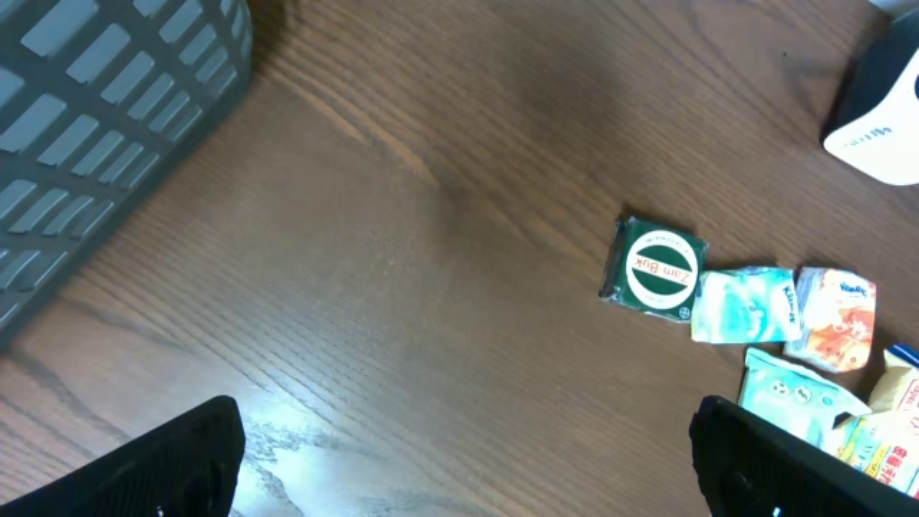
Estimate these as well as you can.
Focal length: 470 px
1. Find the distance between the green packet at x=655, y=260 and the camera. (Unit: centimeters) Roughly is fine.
It's roughly 33 centimeters from the lens.
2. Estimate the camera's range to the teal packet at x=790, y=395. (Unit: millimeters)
I'd say 343 millimeters.
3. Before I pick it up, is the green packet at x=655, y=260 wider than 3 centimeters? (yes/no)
yes
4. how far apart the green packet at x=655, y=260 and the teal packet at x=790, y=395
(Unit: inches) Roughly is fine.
About 6 inches.
